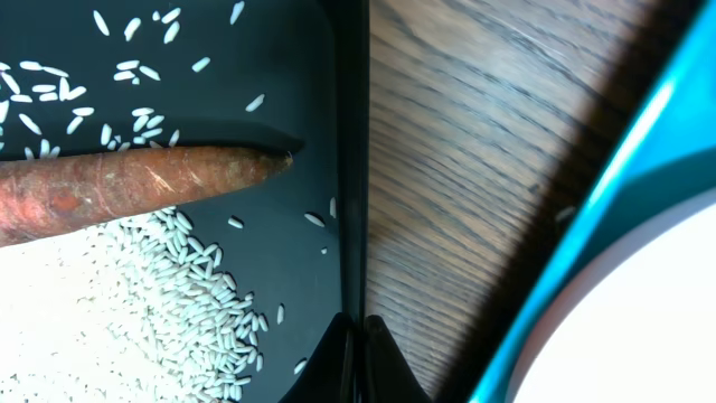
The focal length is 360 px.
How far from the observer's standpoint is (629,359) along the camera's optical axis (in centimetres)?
11.8

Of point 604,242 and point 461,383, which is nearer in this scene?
point 604,242

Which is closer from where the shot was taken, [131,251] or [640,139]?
[640,139]

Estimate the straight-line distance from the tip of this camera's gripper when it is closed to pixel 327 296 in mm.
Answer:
27

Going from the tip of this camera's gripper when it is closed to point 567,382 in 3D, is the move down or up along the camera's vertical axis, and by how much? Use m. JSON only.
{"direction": "down", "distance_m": 0.025}

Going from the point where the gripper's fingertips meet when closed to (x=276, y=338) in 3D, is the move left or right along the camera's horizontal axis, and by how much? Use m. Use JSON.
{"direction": "left", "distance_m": 0.028}

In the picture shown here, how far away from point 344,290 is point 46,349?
106 mm

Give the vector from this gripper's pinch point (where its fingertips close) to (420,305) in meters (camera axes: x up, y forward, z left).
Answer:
(-0.001, 0.029, -0.022)

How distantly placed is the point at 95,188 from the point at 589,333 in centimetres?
15.3

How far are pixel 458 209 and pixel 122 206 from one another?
102 mm

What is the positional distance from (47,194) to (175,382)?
0.075 m

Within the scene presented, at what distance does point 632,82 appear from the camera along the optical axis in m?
0.103

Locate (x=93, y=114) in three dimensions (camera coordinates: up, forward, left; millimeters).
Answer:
(26, 108, 80)

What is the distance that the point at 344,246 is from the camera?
11.6cm

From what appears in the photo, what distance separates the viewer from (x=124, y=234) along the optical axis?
11.3cm

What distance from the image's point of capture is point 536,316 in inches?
4.16

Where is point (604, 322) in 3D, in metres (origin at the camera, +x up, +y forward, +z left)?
(-0.037, 0.111, -0.076)

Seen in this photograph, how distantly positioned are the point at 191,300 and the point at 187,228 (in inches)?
0.98

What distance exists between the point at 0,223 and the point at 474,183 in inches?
5.66

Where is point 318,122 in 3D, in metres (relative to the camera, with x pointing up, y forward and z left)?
(0.023, 0.105, 0.012)

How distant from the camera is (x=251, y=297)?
0.396 feet

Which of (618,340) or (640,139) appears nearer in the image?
(640,139)

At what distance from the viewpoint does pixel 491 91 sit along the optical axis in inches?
4.13

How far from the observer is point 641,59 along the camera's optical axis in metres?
0.101

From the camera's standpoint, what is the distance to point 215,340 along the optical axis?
124 millimetres
